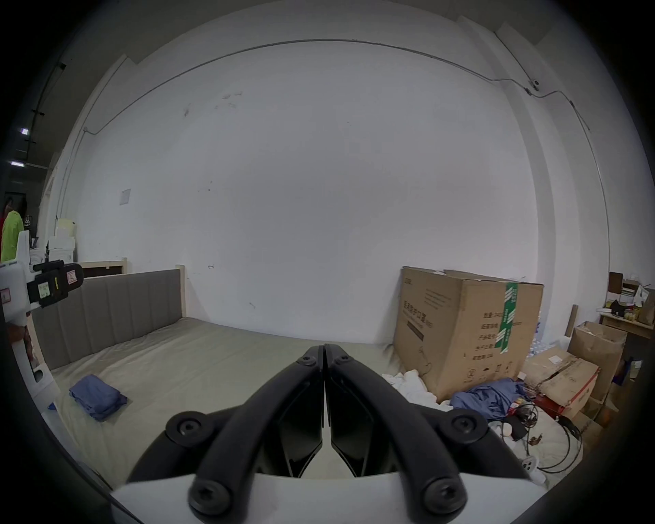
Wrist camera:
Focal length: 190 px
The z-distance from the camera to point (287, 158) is 114.2 centimetres.
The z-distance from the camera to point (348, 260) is 115.0 centimetres.
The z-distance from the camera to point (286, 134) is 113.5 centimetres.
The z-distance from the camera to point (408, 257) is 112.8 centimetres.
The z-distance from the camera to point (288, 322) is 118.4 centimetres.
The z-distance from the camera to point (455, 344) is 52.6 centimetres.
